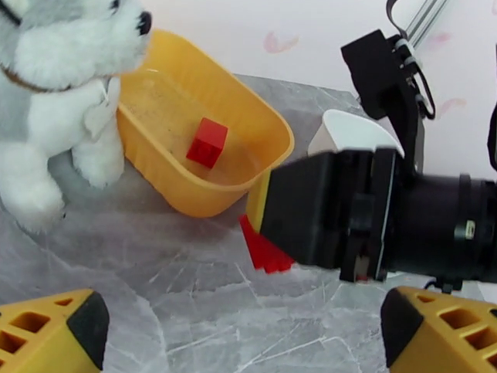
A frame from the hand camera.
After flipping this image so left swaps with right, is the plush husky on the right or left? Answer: right
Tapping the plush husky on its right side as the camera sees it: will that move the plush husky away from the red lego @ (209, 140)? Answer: yes
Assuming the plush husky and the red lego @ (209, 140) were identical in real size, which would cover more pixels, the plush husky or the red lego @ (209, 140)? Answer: the plush husky
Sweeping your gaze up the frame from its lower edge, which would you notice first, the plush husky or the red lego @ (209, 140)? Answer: the red lego
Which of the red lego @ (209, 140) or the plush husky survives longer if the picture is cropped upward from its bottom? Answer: the plush husky
